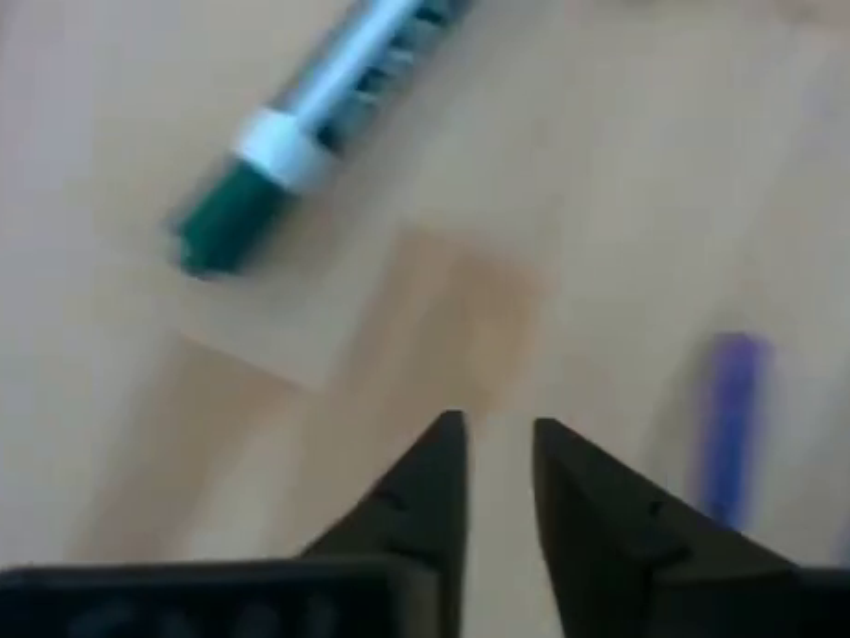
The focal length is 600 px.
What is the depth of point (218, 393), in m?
0.150
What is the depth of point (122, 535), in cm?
15.2
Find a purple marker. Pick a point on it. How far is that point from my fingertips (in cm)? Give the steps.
Where the fingertips would meet: pixel (506, 441), depth ≈ 11.0 cm
Purple marker: pixel (732, 423), depth ≈ 16.7 cm
Ahead = object depth - fingertip depth = 16.7 - 11.0 = 5.7 cm
Right of the fingertips ≈ 6.9 cm
Down from the fingertips ≈ 0.5 cm
Straight-line distance = √(ahead² + right² + down²) = √(5.7² + 6.9² + 0.5²) = 9.0 cm
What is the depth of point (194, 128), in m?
0.141
